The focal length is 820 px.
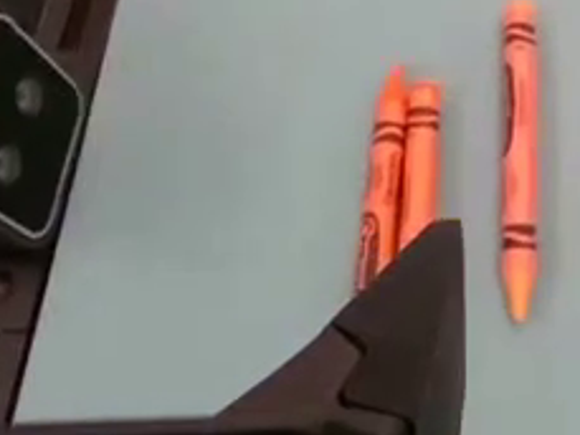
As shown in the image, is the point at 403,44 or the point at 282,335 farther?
the point at 403,44

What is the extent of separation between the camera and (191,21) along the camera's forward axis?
245 mm

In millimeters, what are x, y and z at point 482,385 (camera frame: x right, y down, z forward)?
(45, 39, 191)

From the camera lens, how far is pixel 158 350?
8.27 inches

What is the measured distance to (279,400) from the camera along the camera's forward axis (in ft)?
0.22

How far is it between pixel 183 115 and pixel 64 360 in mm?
68

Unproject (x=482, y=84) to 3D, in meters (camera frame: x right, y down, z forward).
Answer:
(0.053, -0.037, 0.221)

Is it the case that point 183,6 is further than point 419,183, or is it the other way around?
point 183,6

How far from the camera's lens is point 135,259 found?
0.724ft

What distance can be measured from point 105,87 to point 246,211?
5.6cm

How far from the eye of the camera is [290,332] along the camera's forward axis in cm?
20.5

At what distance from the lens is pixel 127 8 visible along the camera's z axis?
0.25 metres

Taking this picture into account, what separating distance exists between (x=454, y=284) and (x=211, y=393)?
12.4 cm

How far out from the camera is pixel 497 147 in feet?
0.70

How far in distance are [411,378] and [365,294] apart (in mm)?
17

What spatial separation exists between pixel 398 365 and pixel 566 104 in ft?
0.54

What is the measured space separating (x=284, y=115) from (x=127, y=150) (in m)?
0.04

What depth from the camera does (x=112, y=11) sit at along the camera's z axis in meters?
0.25

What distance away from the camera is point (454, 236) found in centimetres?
10.1

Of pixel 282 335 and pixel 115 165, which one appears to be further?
pixel 115 165

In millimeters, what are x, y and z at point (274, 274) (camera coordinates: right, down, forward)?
(-3, 14, 212)
